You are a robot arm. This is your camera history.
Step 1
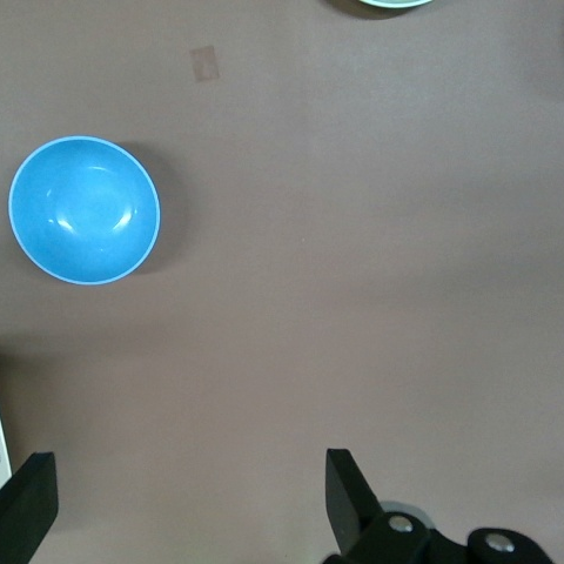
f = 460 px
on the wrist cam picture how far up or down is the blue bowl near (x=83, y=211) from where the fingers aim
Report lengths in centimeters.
Up 11.1 cm.

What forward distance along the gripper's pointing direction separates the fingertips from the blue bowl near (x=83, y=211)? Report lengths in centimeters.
30.1 cm.

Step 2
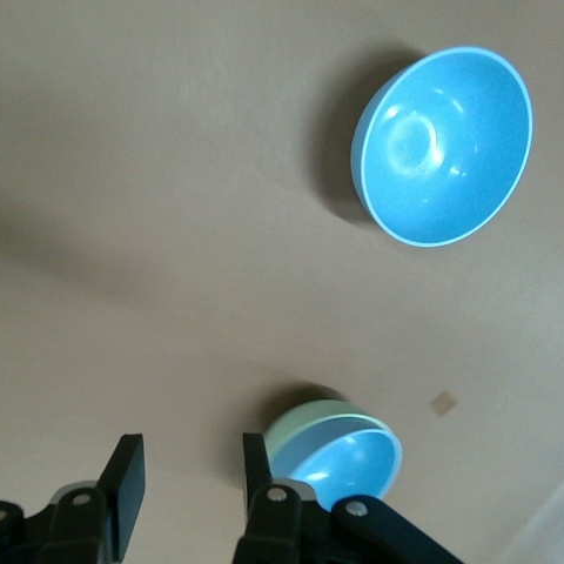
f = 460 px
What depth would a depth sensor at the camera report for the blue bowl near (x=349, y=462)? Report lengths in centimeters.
44.5 cm.

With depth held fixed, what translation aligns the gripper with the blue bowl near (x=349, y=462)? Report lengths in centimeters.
Right 13.5 cm, then down 13.4 cm.

